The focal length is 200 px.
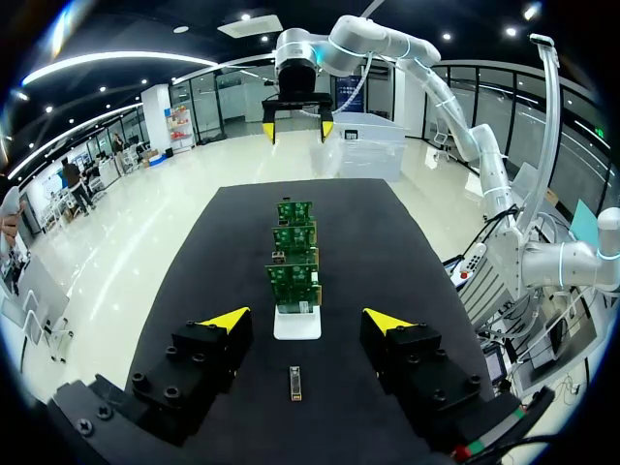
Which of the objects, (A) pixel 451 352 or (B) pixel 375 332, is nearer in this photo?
(B) pixel 375 332

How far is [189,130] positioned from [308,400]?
6.333 meters

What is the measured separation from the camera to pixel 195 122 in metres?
4.530

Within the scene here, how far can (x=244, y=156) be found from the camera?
360.7 cm

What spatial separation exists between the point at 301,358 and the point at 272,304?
0.401 ft

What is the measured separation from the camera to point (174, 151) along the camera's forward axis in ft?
15.167

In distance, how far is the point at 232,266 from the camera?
44.7 centimetres

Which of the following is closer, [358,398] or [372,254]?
[358,398]

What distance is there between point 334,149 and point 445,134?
3.467 metres

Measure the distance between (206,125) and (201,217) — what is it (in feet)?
18.938

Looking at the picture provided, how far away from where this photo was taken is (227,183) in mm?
2684

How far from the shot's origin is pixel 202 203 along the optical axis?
2311 mm

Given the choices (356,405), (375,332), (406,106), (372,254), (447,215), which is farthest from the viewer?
(406,106)

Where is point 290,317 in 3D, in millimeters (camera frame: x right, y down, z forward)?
(-39, 144, 340)

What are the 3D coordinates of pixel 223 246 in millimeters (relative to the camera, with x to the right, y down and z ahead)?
(-233, 28, 501)

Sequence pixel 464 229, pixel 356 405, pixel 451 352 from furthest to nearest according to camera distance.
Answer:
pixel 464 229 → pixel 451 352 → pixel 356 405

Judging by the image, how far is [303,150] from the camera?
3.650m

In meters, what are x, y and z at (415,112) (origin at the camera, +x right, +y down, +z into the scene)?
(2.796, -3.335, 4.275)

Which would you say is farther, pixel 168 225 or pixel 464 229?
pixel 168 225

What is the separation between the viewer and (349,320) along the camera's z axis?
13.37 inches

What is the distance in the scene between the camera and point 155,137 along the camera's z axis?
4.009 m

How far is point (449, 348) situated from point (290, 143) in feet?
14.520

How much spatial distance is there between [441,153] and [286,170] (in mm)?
3720
